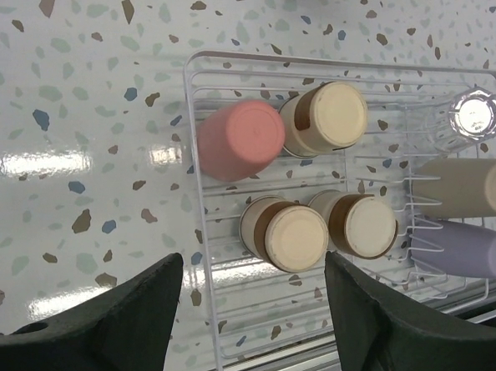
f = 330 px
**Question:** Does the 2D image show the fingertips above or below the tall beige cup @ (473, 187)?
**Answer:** Below.

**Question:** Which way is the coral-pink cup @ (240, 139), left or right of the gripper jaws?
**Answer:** Left.

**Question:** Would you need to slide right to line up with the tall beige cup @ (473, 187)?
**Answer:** Yes.

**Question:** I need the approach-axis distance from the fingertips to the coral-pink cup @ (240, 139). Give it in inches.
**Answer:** 5.2 inches.

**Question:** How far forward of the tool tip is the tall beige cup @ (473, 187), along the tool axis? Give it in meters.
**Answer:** 0.164 meters.

